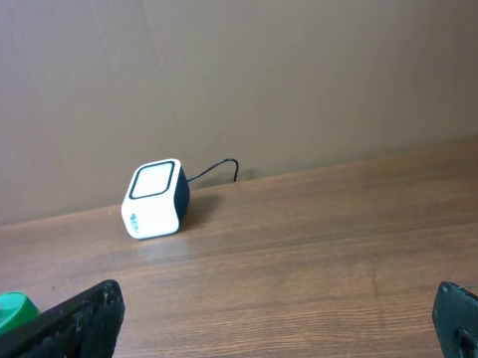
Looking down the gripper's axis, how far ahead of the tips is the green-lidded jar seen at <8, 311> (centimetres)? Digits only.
14
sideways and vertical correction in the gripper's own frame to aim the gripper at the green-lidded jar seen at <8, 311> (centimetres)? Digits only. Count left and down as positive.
25, 16
